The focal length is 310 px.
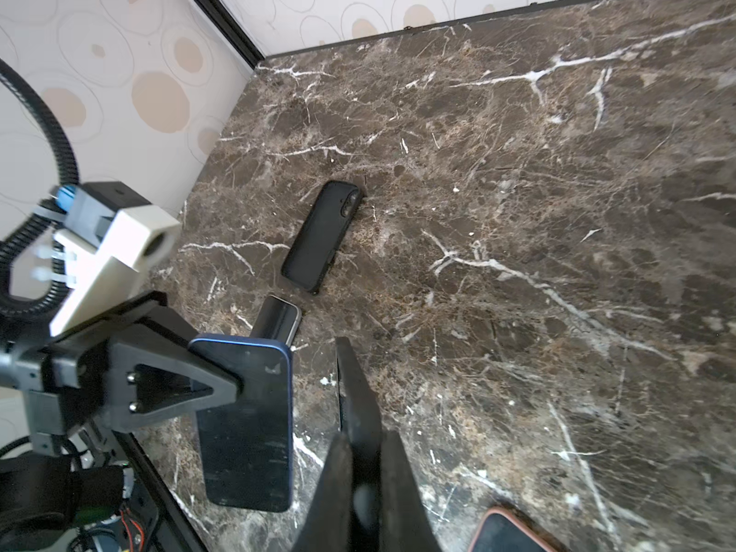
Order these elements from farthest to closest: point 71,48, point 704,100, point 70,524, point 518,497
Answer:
point 71,48 > point 70,524 > point 704,100 > point 518,497

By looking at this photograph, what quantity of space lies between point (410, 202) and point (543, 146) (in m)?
0.15

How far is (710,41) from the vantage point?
276 millimetres

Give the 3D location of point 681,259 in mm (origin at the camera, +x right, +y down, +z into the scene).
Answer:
(241, -12, 237)

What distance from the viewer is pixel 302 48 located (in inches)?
25.62

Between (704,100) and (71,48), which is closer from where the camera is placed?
(704,100)

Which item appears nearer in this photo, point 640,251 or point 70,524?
point 640,251

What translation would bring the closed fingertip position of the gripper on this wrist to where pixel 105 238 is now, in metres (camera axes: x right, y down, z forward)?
(-0.151, -0.070, 0.084)

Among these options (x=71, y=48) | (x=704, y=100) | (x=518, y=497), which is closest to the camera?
(x=518, y=497)

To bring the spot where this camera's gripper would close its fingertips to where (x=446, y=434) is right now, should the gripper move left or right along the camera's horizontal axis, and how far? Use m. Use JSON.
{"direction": "right", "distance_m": 0.070}

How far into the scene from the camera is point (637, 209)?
10.27 inches

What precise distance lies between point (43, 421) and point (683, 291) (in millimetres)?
427

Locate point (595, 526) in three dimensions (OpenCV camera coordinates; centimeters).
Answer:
(15.6, 16.1, 21.4)

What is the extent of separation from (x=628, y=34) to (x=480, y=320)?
1.029 feet

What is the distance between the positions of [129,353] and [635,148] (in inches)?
16.74

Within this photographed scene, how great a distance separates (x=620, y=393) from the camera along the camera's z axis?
23.0cm

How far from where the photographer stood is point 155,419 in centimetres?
20.9

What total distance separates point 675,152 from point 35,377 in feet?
1.56

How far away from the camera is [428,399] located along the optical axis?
292 millimetres

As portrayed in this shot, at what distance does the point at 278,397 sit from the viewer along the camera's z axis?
21.7 cm

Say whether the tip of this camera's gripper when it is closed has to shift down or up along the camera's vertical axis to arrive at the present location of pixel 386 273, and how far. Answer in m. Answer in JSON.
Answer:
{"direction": "up", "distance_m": 0.052}

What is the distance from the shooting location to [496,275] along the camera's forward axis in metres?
0.30

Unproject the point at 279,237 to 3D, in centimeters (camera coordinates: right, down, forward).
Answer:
(-13.5, -5.5, 46.8)

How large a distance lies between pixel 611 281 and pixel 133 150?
0.79 metres

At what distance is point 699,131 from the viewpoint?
258mm

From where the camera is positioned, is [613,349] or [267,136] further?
[267,136]

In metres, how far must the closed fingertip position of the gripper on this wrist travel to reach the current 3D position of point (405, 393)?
0.22
